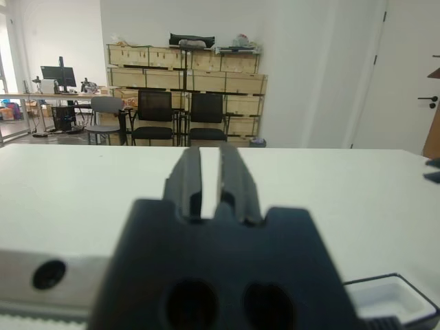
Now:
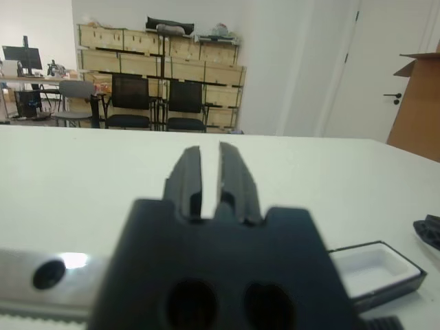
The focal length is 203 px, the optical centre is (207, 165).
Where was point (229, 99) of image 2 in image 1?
[250, 108]
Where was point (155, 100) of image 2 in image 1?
[177, 112]
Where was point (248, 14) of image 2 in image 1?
[269, 23]
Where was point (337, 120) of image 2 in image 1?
[367, 126]
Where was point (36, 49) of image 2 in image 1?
[71, 68]
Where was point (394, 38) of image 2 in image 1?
[426, 39]
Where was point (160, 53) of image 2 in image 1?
[182, 67]
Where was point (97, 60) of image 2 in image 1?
[125, 77]
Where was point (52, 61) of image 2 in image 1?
[85, 79]
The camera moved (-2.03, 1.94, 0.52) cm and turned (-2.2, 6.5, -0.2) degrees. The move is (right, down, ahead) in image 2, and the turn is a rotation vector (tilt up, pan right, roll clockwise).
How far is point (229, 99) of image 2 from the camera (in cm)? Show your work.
Match in image 1: (250, 108)
Lens distortion: small
Without the rotation = (250, 108) rotated by (2.2, -6.5, 0.2) degrees = (227, 101)
Disparity in x = 227 - 229 = -2 px, too small to triangulate
Depth by eye ≈ 260.1 cm
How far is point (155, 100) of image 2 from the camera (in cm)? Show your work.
Match in image 1: (177, 112)
Lens distortion: small
Without the rotation = (177, 112) rotated by (2.2, -6.5, 0.2) degrees = (153, 102)
Disparity in x = 153 - 155 = -2 px, too small to triangulate
Depth by eye ≈ 232.6 cm
